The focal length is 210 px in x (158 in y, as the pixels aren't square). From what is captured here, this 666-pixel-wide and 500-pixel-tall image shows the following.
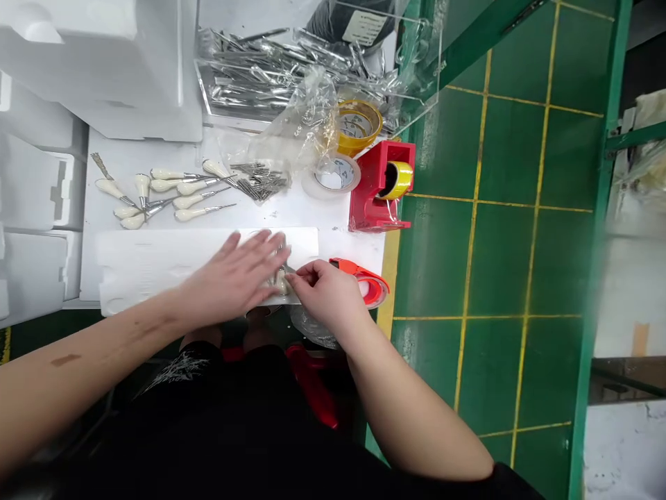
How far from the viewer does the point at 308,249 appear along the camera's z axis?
35.5cm

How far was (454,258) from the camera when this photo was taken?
628 mm

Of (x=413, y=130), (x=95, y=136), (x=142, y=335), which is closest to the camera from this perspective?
(x=142, y=335)

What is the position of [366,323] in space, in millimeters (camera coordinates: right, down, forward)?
(37, 114, 265)

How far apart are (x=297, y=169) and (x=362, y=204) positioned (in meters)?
0.158

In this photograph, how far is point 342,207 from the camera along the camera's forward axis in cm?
48.5

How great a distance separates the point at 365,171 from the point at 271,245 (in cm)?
30.3

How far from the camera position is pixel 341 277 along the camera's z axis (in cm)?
28.0

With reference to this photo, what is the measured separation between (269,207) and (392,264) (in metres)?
0.333

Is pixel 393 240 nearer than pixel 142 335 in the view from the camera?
No

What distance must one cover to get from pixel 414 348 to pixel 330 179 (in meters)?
0.579

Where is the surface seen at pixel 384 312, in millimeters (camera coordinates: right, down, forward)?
(116, 196, 548)

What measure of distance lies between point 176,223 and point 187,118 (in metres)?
0.229

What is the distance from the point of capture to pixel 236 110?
1.240 feet

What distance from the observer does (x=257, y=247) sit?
0.266 metres

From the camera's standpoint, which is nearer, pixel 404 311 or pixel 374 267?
pixel 374 267

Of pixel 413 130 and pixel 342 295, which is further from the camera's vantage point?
pixel 413 130

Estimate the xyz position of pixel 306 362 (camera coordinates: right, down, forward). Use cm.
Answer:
(-13.2, 71.4, 102.8)

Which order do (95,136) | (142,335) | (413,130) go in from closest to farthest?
(142,335), (95,136), (413,130)

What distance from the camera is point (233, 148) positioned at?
0.378m

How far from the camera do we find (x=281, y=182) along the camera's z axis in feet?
1.387

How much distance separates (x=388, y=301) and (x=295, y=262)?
30.6cm

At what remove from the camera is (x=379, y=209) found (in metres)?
0.458
